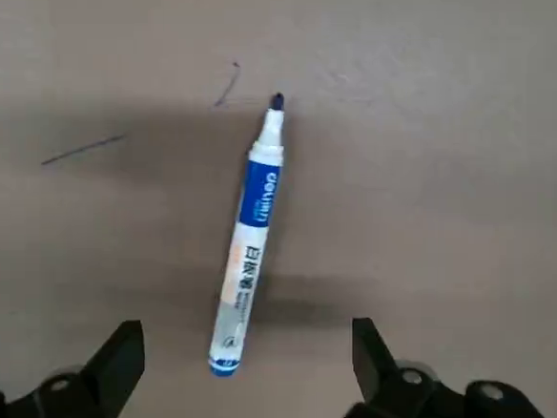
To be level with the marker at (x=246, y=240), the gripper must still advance 1.3 centimeters.
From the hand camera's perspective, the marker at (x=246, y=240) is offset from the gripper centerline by 3.3 centimeters up.
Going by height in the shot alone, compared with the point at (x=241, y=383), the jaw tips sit higher.
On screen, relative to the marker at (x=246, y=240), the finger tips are lower.
